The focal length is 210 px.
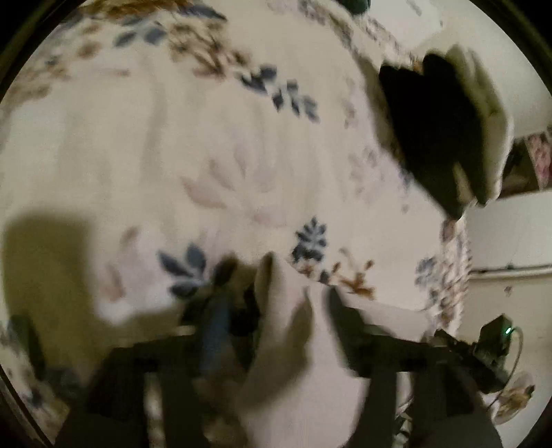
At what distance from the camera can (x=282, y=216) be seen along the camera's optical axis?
0.157 metres

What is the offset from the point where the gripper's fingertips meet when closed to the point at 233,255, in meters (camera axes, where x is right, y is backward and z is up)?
(-0.028, -0.005, 0.021)

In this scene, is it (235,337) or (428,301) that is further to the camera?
(428,301)

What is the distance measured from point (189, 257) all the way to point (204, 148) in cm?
7.4

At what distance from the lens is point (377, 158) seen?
0.242m

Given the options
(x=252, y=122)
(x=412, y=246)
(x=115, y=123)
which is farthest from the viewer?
(x=412, y=246)

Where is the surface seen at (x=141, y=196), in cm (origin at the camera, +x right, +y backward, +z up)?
(-8.1, -10.7, 2.3)

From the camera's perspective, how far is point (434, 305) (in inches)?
12.64

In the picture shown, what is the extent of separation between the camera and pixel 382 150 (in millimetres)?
252

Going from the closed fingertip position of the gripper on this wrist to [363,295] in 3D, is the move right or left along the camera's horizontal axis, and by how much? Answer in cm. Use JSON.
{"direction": "right", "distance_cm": 8.9}

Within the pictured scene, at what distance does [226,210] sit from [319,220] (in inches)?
3.15

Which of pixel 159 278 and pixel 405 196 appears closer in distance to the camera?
pixel 159 278

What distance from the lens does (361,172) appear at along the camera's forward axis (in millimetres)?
217

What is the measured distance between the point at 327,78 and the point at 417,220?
255mm

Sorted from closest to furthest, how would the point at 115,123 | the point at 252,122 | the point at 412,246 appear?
the point at 115,123 → the point at 252,122 → the point at 412,246

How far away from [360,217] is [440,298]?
13.54 inches

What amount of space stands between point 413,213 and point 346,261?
0.622ft

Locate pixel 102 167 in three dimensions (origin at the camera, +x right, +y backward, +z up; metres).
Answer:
(-0.108, -0.093, 0.041)

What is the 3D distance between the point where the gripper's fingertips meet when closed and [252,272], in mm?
21

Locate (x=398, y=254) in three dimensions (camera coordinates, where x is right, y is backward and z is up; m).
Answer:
(0.159, -0.244, -0.026)

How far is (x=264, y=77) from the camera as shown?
16.3cm

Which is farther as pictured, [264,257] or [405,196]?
[405,196]

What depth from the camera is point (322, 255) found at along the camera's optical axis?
0.173 metres

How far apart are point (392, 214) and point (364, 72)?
0.278 metres

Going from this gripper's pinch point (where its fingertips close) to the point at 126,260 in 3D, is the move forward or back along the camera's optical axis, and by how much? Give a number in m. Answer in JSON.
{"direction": "back", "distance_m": 0.031}

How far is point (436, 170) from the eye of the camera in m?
0.281

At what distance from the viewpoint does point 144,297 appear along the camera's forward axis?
0.338 ft
